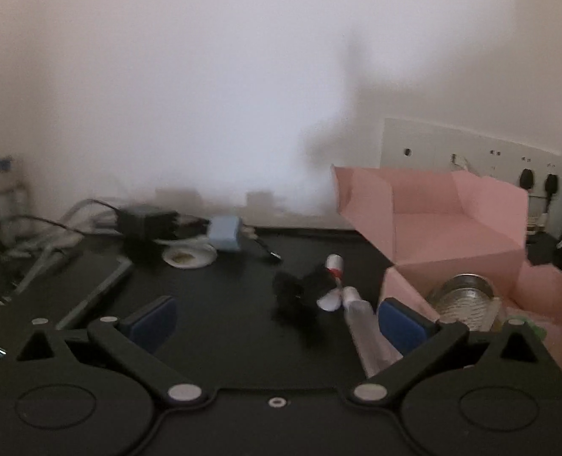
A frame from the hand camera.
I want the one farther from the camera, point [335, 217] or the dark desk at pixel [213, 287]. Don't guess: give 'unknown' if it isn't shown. point [335, 217]
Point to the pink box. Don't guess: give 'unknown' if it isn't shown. [459, 237]
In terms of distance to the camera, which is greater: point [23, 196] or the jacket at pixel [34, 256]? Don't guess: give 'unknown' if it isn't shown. unknown
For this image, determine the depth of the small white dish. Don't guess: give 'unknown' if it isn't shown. 12.9 inches
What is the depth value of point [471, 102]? 15.6 inches
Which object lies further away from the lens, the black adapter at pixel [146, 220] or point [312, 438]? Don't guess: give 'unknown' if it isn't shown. the black adapter at pixel [146, 220]
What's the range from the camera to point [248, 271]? 12.3 inches
